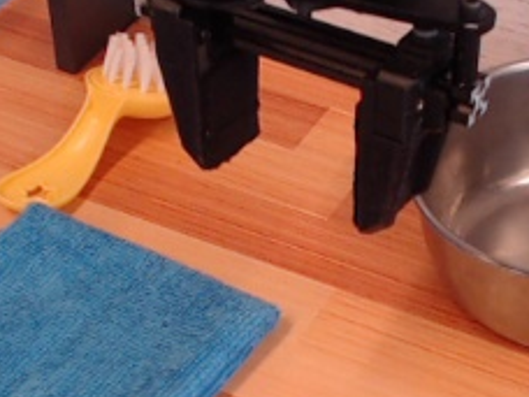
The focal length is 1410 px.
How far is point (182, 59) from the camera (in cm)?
37.3
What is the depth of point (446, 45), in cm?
34.6
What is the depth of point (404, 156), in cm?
35.3
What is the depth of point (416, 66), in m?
0.342
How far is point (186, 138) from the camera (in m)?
0.392
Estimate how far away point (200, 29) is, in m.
0.368
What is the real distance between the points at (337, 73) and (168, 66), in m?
0.049
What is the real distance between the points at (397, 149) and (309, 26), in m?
0.042
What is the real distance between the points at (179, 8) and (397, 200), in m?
0.075
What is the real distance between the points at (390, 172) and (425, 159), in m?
0.025
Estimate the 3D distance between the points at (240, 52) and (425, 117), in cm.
6.7
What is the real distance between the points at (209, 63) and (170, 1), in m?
0.021
